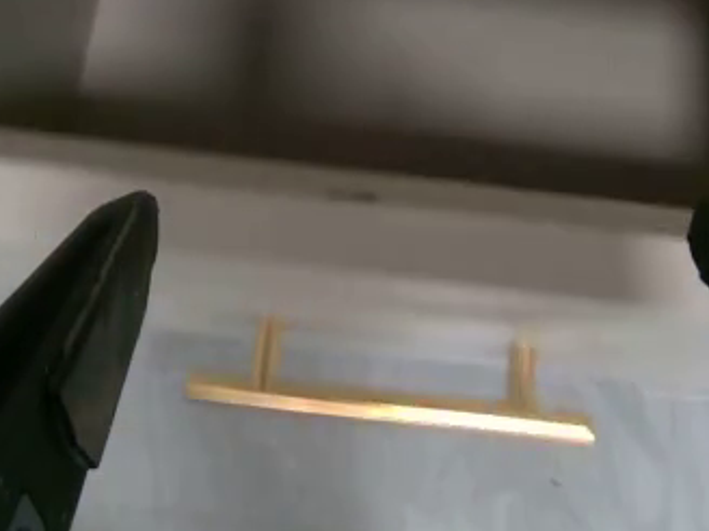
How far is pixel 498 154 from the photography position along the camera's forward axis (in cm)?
36.3

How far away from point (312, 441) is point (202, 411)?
0.11m

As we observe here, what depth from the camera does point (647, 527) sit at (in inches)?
26.19

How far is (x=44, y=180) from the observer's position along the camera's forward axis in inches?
7.30

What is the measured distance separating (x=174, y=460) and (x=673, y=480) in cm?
47.0

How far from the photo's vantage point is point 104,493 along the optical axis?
2.157 feet

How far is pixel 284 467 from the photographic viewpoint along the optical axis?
667 millimetres

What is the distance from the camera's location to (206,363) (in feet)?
2.22

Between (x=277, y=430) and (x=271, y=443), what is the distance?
13 millimetres

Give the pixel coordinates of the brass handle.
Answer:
[390,413]

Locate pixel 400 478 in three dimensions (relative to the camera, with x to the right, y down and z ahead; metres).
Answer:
(0.044, 0.198, 0.667)

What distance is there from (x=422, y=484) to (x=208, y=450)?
7.91 inches

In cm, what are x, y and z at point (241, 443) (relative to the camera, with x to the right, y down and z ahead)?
(-10.4, 16.5, 66.9)

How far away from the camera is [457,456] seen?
671 millimetres

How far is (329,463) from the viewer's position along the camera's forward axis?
668 millimetres
